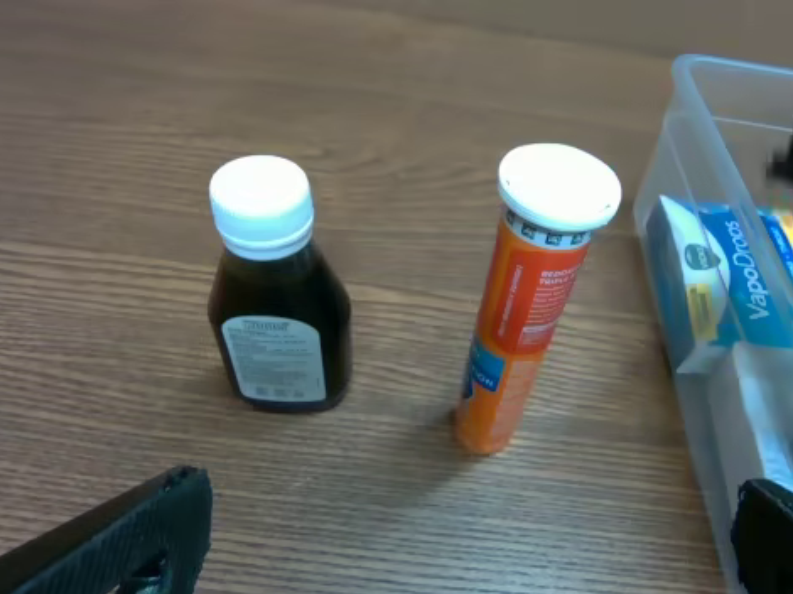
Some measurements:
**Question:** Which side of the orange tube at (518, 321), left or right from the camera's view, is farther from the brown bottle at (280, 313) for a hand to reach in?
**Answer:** right

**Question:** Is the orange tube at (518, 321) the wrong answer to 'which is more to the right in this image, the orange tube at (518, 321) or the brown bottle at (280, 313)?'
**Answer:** no

